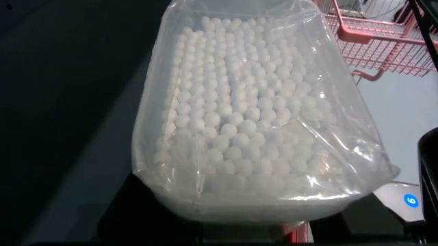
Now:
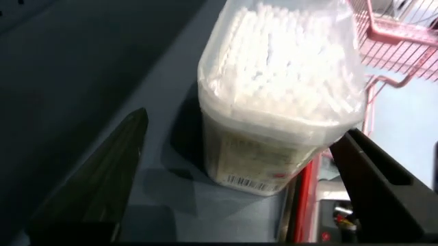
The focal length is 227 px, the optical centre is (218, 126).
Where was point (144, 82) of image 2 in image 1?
[93, 132]
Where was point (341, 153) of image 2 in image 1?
[326, 229]
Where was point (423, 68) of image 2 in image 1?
[395, 63]
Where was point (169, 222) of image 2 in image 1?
out of view
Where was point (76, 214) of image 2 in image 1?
on the gripper
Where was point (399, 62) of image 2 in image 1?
[372, 59]
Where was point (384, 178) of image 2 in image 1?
on the gripper
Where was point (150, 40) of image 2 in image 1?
[101, 78]
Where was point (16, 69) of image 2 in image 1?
out of view
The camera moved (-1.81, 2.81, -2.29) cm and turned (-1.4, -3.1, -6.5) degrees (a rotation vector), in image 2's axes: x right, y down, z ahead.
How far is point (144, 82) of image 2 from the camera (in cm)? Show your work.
Same point in image 1: (93, 132)
Lens distortion: small
Corrected for the turn = (93, 132) rotated by (1.4, 3.1, 6.5) degrees = (109, 113)
Shift in x = 109 - 144 = -35 px
Pixels from centre = 109 - 218 = -109 px
Depth = (focal length × move right - pixels from centre × move ahead) / shift = (227 × (-1.81) - (-109) × (-2.29)) / (-35) = (-410.87 - 249.61) / (-35) = -660.48 / (-35) = 18.9 cm
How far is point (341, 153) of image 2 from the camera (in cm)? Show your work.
Same point in image 1: (326, 229)
Lens distortion: small
Corrected for the turn = (326, 229) rotated by (1.4, 3.1, 6.5) degrees = (328, 237)
Shift in y = 237 - 153 = 84 px
Pixels from centre = 237 - 126 = 111 px
Depth = (focal length × move down - pixels from centre × move ahead) / shift = (227 × 2.81 - 111 × (-2.29)) / 84 = (637.87 - (-254.19)) / 84 = 892.06 / 84 = 10.6 cm
